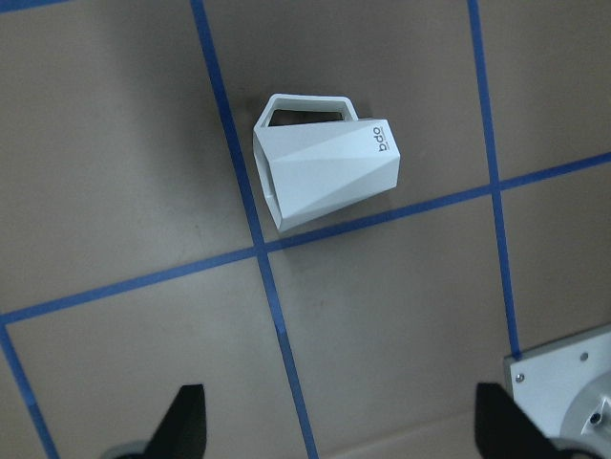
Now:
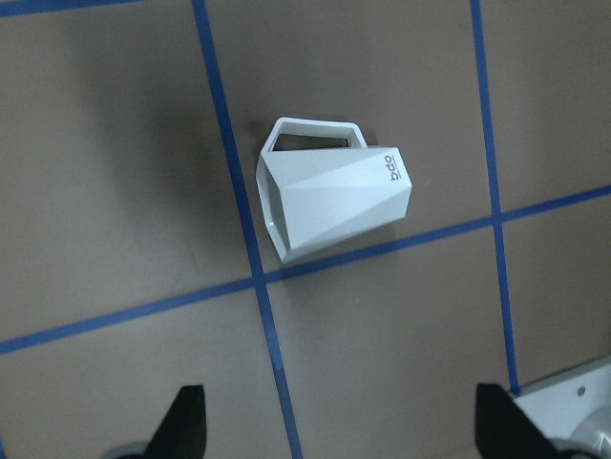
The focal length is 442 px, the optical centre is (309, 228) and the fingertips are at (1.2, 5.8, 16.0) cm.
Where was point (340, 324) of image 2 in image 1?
[339, 290]
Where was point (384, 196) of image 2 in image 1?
[373, 166]
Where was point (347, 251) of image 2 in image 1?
[344, 220]
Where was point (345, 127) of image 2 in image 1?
[337, 101]
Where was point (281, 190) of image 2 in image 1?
[270, 163]
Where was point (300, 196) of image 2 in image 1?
[289, 168]
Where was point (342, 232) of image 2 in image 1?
[333, 202]
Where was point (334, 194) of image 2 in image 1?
[324, 165]
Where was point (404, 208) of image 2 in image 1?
[394, 178]
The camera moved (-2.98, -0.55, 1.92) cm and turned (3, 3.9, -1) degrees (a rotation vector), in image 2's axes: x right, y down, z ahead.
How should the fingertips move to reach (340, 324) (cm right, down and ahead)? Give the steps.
Match in image 1: (339, 290)
Lens distortion: small
With the camera's turn undone = (339, 290) rotated by (-3, -3.9, 1) degrees = (308, 314)
Disparity in x = 308 − 340 = -32 px
Pixels from centre = 308 − 309 = -1 px
Depth = (focal length × move right − pixels from centre × move ahead) / disparity = (442 × (-2.98) − (-1) × 1.92) / (-32) = (-1317.16 − (-1.92)) / (-32) = -1315.24 / (-32) = 41.1 cm
Right of the camera = (x − centre x) × depth / focal length = (340 − 309) × 41.1 / 442 = 2.9 cm
Down from the camera = (y − centre y) × depth / focal length = (324 − 228) × 41.1 / 442 = 8.9 cm
From the fingertips = (right, down, depth) − fingertips = (2.9, 8.9, 41.1) − (1.2, 5.8, 16.0) = (1.7, 3.1, 25.1) cm
If I closed now, would that point be between the fingertips? no
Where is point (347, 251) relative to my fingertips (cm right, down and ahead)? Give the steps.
Match in image 1: (344, 220)
Lens distortion: small
With the camera's turn undone = (344, 220) rotated by (-3, -3.9, 1) degrees = (314, 243)
Disparity in x = 314 − 347 = -33 px
Pixels from centre = 314 − 309 = 5 px
Depth = (focal length × move right − pixels from centre × move ahead) / disparity = (442 × (-2.98) − 5 × 1.92) / (-33) = (-1317.16 − 9.6) / (-33) = -1326.76 / (-33) = 40.2 cm
Right of the camera = (x − centre x) × depth / focal length = (347 − 309) × 40.2 / 442 = 3.5 cm
Down from the camera = (y − centre y) × depth / focal length = (251 − 228) × 40.2 / 442 = 2.1 cm
From the fingertips = (right, down, depth) − fingertips = (3.5, 2.1, 40.2) − (1.2, 5.8, 16.0) = (2.3, -3.7, 24.2) cm
If I closed now, would that point be between the fingertips? no
